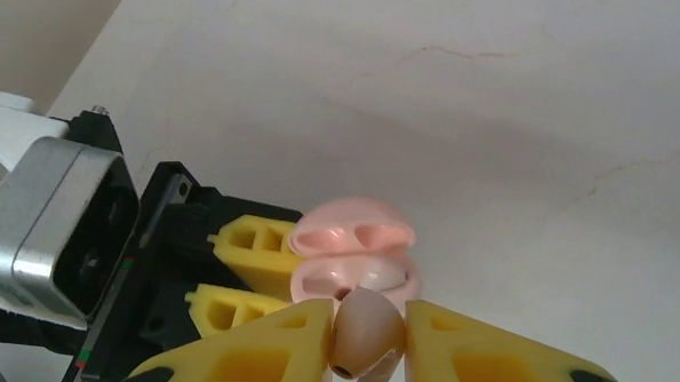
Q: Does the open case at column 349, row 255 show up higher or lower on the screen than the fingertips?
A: In the image, the open case at column 349, row 255 appears higher than the fingertips.
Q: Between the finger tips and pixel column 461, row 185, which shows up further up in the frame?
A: Pixel column 461, row 185 is further up in the frame.
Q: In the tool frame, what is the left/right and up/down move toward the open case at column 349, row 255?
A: The gripper should go 1 cm to the left and 3 cm down.
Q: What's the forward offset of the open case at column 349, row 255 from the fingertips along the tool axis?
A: 6 cm more.
